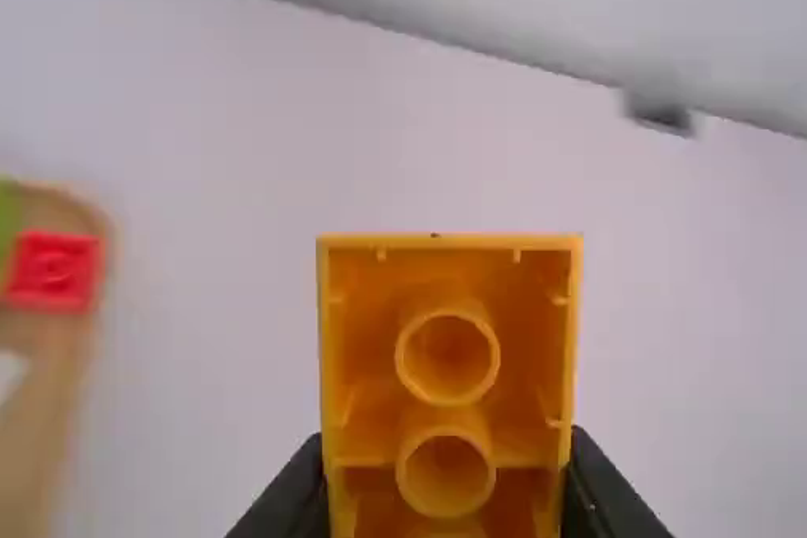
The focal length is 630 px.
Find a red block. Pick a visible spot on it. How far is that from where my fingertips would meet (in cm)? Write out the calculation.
Where the fingertips would meet: at (447, 463), depth ~ 9.5 cm
Red block: at (53, 275), depth ~ 27.6 cm
Ahead = object depth - fingertip depth = 27.6 - 9.5 = 18.1 cm
Right of the fingertips ~ -17.5 cm
Down from the fingertips ~ -1.8 cm
Straight-line distance = sqrt(ahead**2 + right**2 + down**2) = sqrt(18.1**2 + (-17.5)**2 + (-1.8)**2) = 25.2 cm
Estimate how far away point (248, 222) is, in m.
0.34
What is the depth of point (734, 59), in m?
0.50
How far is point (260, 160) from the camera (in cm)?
36.0
